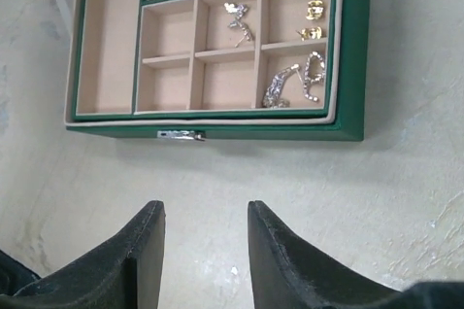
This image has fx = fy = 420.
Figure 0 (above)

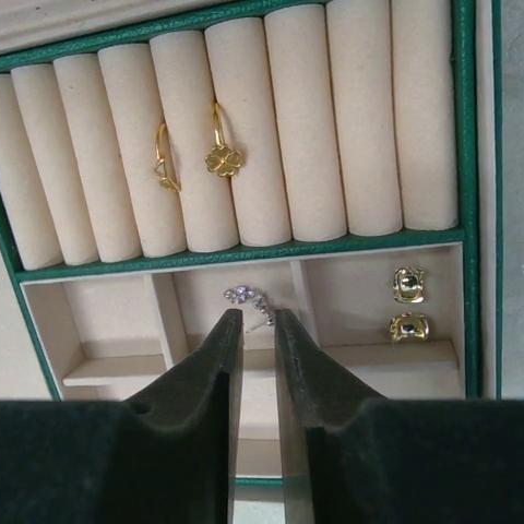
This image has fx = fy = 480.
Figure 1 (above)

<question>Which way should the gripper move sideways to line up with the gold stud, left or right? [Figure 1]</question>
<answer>Right</answer>
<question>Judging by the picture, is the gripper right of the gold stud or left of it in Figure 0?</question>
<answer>Left</answer>
